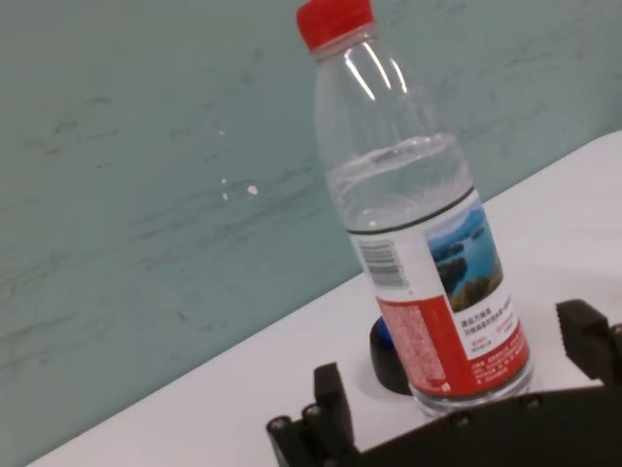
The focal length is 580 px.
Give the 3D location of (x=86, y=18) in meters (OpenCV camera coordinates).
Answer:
(-0.182, -0.177, 0.464)

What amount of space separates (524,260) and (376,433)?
0.725 ft

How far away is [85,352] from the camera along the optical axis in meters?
0.492

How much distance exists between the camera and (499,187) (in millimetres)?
670

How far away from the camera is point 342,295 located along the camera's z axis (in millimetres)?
564

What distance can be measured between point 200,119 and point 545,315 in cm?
32.2

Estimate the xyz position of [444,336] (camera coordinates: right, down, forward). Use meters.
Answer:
(0.059, 0.042, 0.270)

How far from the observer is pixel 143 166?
1.628 feet

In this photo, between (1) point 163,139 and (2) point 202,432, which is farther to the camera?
(1) point 163,139

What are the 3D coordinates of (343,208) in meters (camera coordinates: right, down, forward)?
(0.012, -0.017, 0.271)

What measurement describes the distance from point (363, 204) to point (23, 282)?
1.084 feet

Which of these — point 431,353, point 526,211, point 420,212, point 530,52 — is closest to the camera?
point 420,212

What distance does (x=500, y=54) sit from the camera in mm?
650

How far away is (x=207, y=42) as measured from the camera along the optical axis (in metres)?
0.508

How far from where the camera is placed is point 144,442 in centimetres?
44.2

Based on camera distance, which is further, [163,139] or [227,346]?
[227,346]

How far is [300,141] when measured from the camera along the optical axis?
1.827 ft

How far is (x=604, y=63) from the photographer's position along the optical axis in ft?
2.365

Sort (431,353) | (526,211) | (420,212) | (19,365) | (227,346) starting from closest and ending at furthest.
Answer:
(420,212) < (431,353) < (19,365) < (227,346) < (526,211)

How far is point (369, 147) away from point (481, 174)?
1.433 feet

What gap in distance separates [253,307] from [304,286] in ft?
0.184

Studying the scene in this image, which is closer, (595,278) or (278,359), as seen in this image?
(595,278)

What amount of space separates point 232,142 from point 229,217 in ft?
0.222
